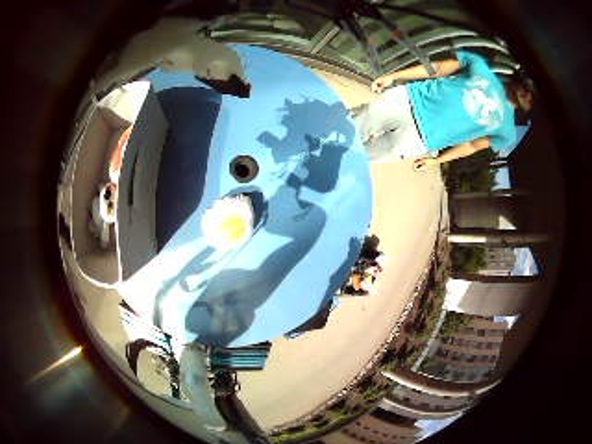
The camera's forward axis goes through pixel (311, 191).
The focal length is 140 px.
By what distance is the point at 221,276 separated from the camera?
0.929 ft

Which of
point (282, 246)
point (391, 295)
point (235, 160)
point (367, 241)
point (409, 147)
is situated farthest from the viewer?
point (391, 295)

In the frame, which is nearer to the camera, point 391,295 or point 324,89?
point 324,89

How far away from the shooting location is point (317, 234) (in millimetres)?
440

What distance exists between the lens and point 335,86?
1553 mm

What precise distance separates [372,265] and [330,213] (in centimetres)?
120.7

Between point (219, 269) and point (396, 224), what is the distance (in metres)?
2.644

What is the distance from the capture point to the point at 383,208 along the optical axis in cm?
199.0

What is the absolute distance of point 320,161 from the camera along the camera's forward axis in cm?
45.2

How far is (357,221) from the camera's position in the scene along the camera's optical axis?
54.8 cm

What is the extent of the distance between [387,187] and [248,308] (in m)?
2.353

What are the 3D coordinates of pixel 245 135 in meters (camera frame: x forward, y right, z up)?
(0.322, -0.170, 0.180)

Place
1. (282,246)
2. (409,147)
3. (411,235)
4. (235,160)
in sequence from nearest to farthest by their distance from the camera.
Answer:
1. (235,160)
2. (282,246)
3. (409,147)
4. (411,235)

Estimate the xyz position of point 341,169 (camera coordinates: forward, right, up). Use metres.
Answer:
(0.503, 0.116, 0.131)

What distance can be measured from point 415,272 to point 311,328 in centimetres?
384.6

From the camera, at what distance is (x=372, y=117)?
65.7cm

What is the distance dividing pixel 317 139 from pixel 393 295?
325.3 centimetres

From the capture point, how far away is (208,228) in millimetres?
232

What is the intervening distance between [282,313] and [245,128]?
0.552 meters

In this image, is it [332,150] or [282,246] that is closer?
[282,246]

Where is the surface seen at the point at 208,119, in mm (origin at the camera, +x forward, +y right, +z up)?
(267, -259, 217)

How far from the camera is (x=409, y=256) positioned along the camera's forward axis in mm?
2665
